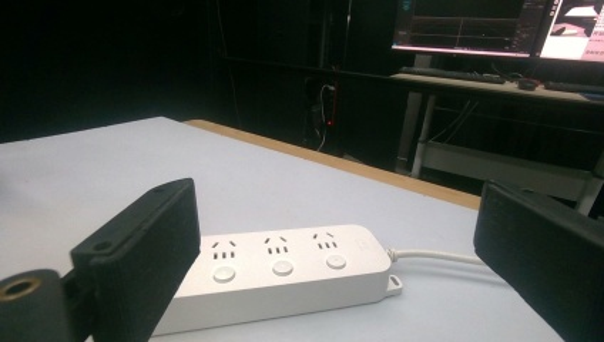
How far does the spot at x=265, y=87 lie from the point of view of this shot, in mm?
1796
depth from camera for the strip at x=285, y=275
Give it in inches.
9.1
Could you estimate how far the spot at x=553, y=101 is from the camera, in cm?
96.4
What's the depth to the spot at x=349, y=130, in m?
2.457
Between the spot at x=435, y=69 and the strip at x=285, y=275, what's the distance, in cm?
182.1
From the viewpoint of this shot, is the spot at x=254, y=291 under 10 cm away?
No.
